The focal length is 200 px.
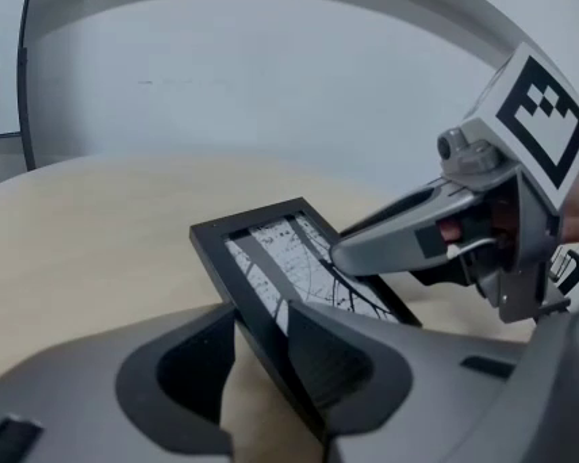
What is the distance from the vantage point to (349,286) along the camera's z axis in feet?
0.475

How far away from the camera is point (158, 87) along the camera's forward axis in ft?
1.791

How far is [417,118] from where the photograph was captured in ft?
2.156

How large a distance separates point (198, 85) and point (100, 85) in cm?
48.2

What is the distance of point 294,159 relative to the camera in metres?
0.719

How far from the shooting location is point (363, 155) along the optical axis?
0.721m

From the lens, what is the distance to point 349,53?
53.8cm

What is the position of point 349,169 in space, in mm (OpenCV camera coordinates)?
(233, -229, 747)

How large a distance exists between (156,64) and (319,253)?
879 millimetres

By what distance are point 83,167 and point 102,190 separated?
0.761 feet

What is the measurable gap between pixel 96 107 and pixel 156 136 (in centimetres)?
35.3

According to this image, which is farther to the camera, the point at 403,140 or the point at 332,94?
the point at 403,140

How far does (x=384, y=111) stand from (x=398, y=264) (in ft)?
2.459

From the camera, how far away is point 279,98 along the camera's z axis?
23.90 inches

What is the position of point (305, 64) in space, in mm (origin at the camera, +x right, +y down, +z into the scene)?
(71, -554, 552)

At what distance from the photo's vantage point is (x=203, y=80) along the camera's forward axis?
55.5 cm

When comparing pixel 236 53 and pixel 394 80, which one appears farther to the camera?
pixel 394 80

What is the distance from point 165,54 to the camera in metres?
0.486

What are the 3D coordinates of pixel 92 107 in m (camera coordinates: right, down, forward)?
(-0.856, -0.531, 0.538)

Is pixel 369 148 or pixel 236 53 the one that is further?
pixel 369 148

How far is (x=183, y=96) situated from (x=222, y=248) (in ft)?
2.474
